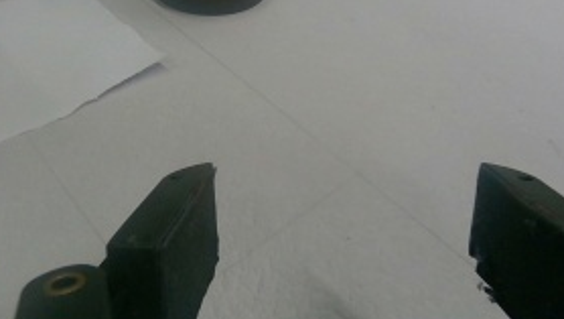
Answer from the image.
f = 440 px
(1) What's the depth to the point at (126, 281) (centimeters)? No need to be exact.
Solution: The depth is 7 centimeters.
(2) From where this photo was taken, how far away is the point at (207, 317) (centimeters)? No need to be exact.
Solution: It's roughly 14 centimeters from the lens.
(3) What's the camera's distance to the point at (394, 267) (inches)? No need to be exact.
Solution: Roughly 6 inches from the viewpoint.
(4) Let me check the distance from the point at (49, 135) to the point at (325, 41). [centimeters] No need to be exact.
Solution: Close to 14 centimeters.
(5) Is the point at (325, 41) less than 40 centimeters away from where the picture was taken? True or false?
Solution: true
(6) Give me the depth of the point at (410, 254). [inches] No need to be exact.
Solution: Estimated at 6 inches.
